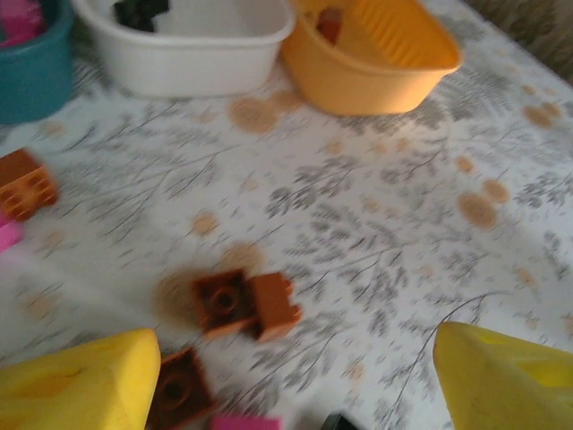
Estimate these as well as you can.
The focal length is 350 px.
**Question:** Checking alignment with the pink lego near x=11, y=230: does the arm go left or right? Use a full sentence.
**Answer:** In this image, the pink lego near x=11, y=230 sits on the gripper's left.

**Question:** How much further along its pointing direction must the tool tip go to reach the level of the pink lego near x=11, y=230? Measure in centimetres. Use a full sentence.
**Answer:** Depth-wise, along the approach, the pink lego near x=11, y=230 lies in front of the fingers by 10.1 cm.

